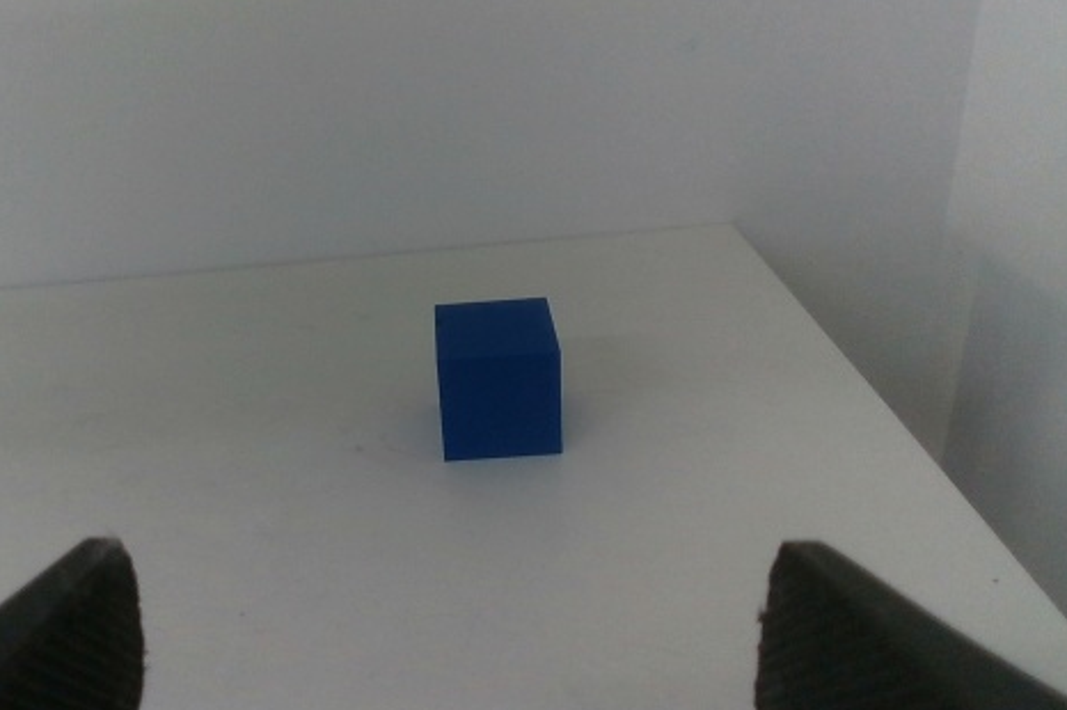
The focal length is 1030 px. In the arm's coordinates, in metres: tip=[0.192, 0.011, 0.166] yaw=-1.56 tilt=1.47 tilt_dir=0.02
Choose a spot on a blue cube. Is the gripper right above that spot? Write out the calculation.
Blue cube: at (500, 379)
Where the gripper would land: below the picture
Offset right in the picture ≈ 0.026 m
Offset up in the picture ≈ 0.287 m
Picture right, in the arm's axes = (cos(yaw), sin(yaw)) = (cos(-1.56), sin(-1.56)) = (0.011, -1.000)
Picture up, in the arm's axes = (-sin(yaw), cos(yaw)) = (1.000, 0.011)
Move = offset right · picture right + offset up · picture up = 0.026 · (0.011, -1.000) + 0.287 · (1.000, 0.011) = (0.287, -0.023) m
New position = tip + move = (0.192, 0.011) + (0.287, -0.023) = (0.479, -0.012) m
Length of the move = √(0.287² + (-0.023)²) = 0.288 m
Lined up (within 0.02 m)? 0.288 ≥ 0.02, so no
